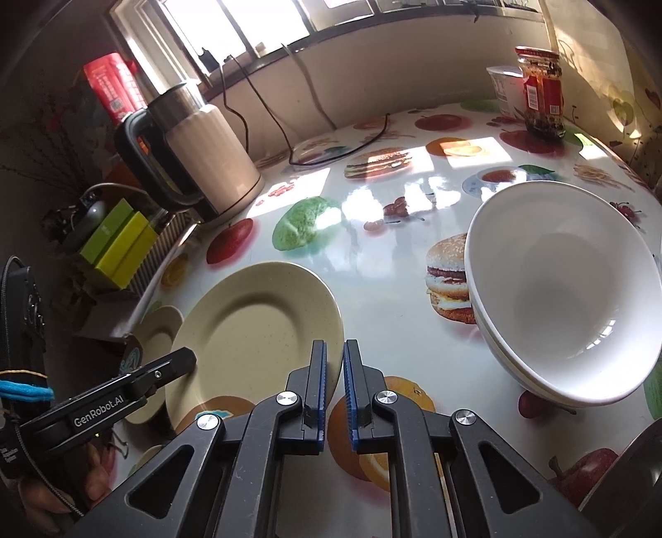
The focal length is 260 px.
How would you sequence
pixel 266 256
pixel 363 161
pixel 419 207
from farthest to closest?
pixel 363 161 → pixel 266 256 → pixel 419 207

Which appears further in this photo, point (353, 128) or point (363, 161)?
point (353, 128)

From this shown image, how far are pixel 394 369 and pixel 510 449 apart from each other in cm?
10.1

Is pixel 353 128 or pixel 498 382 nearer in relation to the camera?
pixel 498 382

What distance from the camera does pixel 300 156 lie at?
0.430 meters

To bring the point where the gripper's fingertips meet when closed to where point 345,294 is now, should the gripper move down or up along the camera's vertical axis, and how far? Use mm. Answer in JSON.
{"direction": "up", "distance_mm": 27}

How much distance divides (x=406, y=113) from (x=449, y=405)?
49.1 centimetres

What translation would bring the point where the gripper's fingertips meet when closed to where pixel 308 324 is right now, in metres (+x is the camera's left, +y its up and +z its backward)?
(0.014, 0.011, -0.018)

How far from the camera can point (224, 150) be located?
32.5cm

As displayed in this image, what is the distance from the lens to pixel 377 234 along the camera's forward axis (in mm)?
223

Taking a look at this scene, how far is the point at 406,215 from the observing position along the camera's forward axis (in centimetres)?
22.3

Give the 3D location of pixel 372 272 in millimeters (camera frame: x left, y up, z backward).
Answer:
(-33, 7, -199)

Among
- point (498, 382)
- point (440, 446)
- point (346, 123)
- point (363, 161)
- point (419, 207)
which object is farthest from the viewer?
point (346, 123)

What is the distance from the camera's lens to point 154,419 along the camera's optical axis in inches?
7.54

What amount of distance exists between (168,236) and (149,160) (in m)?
0.230

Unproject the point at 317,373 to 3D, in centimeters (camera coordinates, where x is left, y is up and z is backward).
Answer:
(0.5, -3.5, -9.5)

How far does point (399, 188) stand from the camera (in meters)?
0.254

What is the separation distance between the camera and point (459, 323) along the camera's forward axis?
5.74 inches

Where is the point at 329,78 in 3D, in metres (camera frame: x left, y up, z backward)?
(0.002, 0.425, -0.407)

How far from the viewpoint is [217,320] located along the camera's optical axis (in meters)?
0.183

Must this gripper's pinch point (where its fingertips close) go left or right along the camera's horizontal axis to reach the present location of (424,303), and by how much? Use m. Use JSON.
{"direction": "right", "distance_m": 0.063}

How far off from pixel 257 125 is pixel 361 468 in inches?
25.23

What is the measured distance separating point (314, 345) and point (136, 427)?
0.883 feet

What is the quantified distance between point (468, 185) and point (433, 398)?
0.204 m

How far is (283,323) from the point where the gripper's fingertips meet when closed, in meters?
0.045

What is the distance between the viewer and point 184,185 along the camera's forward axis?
12.25 inches

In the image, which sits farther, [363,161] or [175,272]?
[175,272]
